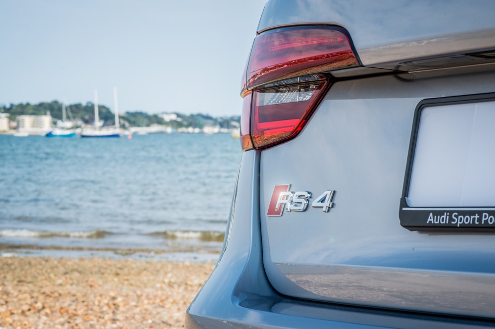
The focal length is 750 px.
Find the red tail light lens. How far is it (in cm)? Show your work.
Pixel: (289, 81)
Opposite edges: (242, 148), (327, 27)
Apparent size = √((327 - 242)² + (148 - 27)²) = 148 px
Actual size ≈ 35.6 cm
Distance from the camera = focal length × actual size / apparent size = 750 × 35.6 / 148 = 180.4 cm
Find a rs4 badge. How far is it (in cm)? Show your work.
Pixel: (297, 200)
Opposite edges: (270, 201), (331, 199)
Apparent size = √((331 - 270)² + (201 - 199)²) = 61 px
Actual size ≈ 14.8 cm
Distance from the camera = focal length × actual size / apparent size = 750 × 14.8 / 61 = 182.0 cm
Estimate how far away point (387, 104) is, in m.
1.805
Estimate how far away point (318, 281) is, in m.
1.809
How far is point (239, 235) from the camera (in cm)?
181.9
